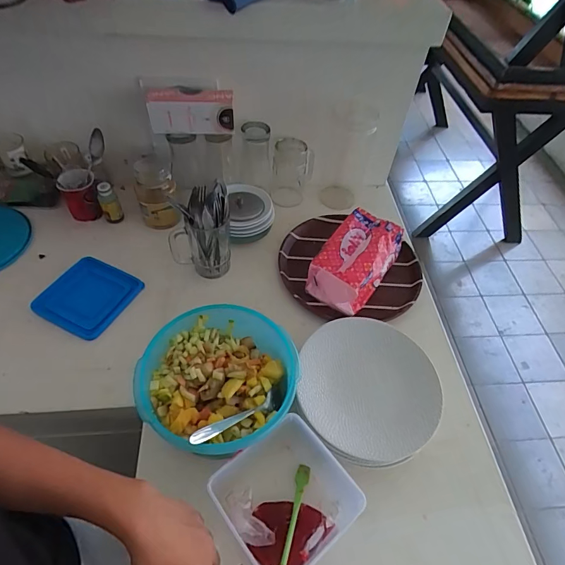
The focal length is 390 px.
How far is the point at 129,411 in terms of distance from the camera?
22.90 inches

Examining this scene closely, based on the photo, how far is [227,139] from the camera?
2.429ft

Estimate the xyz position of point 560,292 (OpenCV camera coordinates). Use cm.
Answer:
(133.2, 5.0, 185.4)

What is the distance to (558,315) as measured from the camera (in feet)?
5.76

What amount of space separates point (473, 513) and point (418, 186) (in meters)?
2.24

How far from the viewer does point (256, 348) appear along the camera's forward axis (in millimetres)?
594

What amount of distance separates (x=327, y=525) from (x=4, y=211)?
0.82 meters

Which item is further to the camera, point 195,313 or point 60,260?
point 60,260

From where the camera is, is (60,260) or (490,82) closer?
(60,260)

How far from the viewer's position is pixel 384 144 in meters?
0.79

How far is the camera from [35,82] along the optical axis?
706 millimetres

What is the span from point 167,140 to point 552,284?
194.5 cm

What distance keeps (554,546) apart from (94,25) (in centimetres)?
171.4

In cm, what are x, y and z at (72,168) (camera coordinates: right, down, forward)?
(-41.1, -22.4, 75.8)

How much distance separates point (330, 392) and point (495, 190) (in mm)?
2013

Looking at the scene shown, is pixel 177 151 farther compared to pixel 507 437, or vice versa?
pixel 507 437

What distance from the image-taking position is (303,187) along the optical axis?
2.987ft

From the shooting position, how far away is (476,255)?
82.66 inches

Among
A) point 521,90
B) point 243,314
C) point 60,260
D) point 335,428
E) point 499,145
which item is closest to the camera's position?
point 335,428

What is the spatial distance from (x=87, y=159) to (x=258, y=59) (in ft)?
1.26

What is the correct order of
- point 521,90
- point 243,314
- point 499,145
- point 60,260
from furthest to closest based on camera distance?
point 499,145
point 521,90
point 60,260
point 243,314

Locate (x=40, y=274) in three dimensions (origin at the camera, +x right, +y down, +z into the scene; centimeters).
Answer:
(-45.8, -1.5, 73.2)

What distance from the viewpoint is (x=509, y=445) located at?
137.1 centimetres
